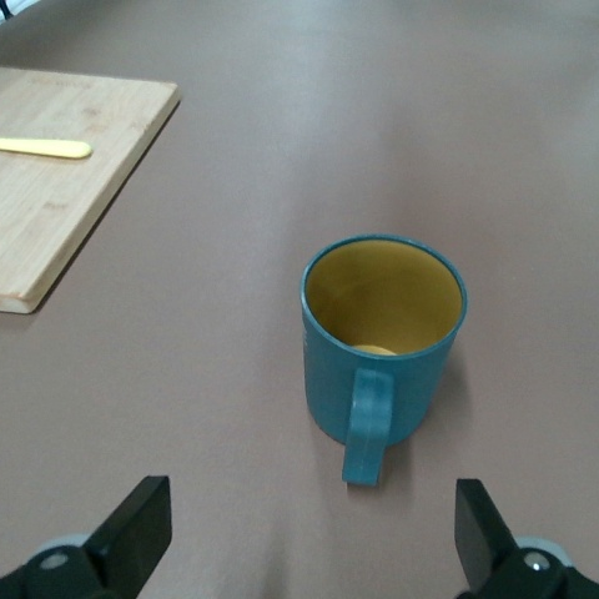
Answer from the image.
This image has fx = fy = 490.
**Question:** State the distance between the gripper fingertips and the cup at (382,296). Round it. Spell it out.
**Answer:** fourteen centimetres

